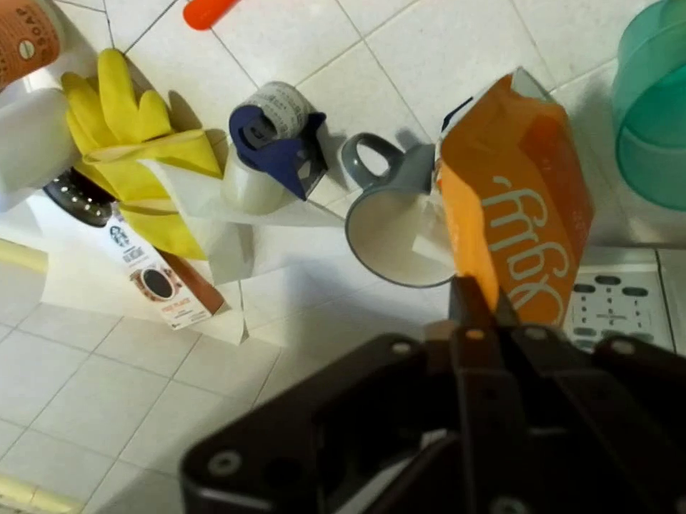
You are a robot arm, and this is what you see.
Query: Need to know the nearer one: the point at (399, 50) or the point at (336, 198). Format: JSON
Result: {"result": "point at (399, 50)"}
Query: How far from the camera would you say the gray mug located at (381, 239) is, in millimeters? Format: JSON
Result: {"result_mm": 436}
Query: how far behind the point at (679, 185), depth-wise, is the point at (106, 37), in millimeters? Format: JSON
Result: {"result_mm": 206}
Query: Tell me how far into the scene the point at (334, 41) sits, measured from the camera. Measure in millimeters. Format: JSON
Result: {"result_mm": 418}
Query: Does the camera see the point at (146, 152) from a shorter distance than the point at (236, 117)? Format: JSON
Result: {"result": false}
